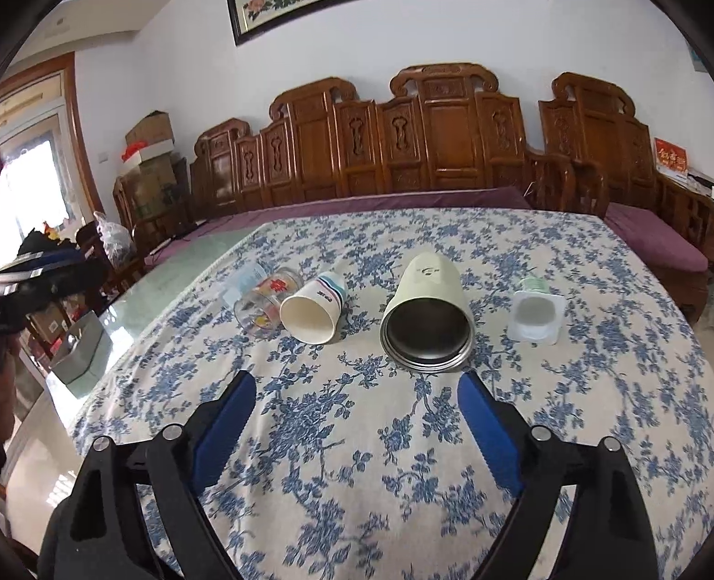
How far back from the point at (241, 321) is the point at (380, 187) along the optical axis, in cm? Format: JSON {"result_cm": 90.3}
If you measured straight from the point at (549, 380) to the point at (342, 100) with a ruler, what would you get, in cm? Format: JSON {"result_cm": 149.3}
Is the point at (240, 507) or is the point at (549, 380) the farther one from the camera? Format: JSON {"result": "point at (549, 380)"}
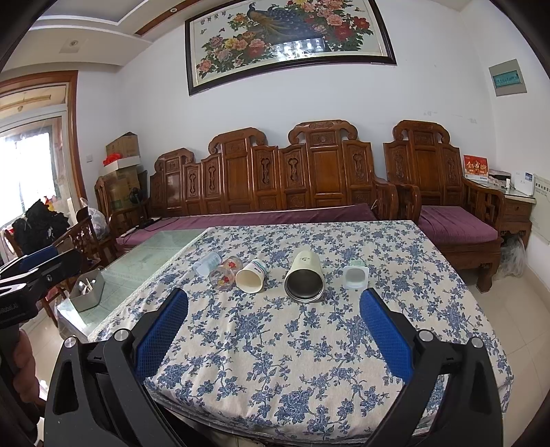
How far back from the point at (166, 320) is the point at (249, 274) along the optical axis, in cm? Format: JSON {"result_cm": 44.4}
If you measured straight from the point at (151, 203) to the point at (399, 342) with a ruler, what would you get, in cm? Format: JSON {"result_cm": 239.0}
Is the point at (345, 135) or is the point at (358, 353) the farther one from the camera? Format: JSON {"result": "point at (345, 135)"}
